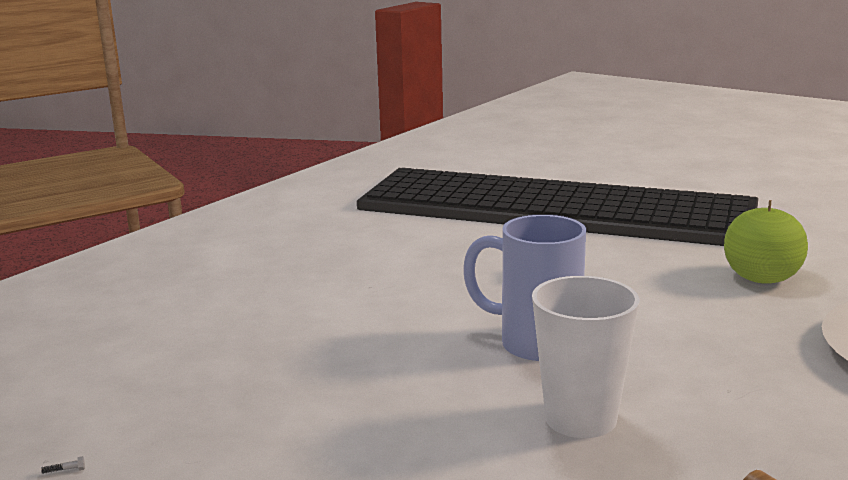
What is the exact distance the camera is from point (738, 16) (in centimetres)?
356.6

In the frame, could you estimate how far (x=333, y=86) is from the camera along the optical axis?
4.028 meters

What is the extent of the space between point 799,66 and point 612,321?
328.4 centimetres

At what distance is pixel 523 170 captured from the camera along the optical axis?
1248mm

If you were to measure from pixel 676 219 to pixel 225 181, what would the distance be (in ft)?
9.170

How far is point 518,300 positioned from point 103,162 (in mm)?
1710

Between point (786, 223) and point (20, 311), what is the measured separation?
2.290ft

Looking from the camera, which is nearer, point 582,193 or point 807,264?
point 807,264

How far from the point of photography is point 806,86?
3.598m

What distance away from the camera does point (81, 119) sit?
4.361 meters

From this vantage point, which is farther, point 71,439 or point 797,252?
point 797,252

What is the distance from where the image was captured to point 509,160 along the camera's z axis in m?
1.291

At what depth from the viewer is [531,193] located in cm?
111.0

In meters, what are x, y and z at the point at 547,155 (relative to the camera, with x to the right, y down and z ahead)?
(0.166, -0.114, 1.308)

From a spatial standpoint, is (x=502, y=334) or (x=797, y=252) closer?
(x=502, y=334)

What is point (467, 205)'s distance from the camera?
1.080 m

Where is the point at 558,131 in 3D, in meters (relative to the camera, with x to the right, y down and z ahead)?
(0.197, -0.159, 1.421)
